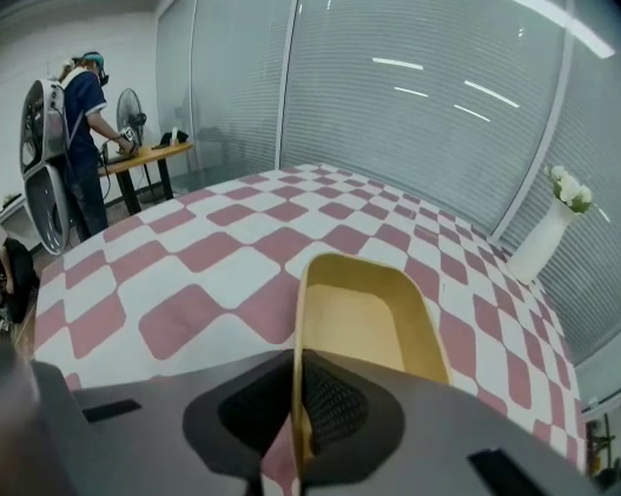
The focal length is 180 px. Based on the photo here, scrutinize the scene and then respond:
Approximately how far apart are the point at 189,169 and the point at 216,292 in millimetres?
2080

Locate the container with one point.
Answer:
[367, 316]

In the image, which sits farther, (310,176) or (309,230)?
(310,176)

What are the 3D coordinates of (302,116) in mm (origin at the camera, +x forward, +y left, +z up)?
(757, 33, 633)

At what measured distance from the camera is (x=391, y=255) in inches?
11.50

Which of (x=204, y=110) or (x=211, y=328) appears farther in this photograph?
(x=204, y=110)

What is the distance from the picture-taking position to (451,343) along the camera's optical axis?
0.170 metres

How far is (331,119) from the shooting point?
2.288 ft

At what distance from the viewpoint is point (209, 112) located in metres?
1.074

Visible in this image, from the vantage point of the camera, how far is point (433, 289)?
242mm

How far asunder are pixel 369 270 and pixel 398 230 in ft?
0.850

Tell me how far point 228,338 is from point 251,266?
3.85 inches

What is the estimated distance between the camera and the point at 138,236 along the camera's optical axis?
9.11 inches

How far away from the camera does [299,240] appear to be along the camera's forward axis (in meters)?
0.281

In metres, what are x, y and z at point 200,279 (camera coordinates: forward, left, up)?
(0.191, 0.132, -0.037)

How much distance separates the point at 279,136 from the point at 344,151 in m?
0.375

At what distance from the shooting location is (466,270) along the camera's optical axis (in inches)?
11.87

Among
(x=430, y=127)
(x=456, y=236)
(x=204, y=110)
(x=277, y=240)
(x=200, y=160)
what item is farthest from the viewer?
(x=200, y=160)
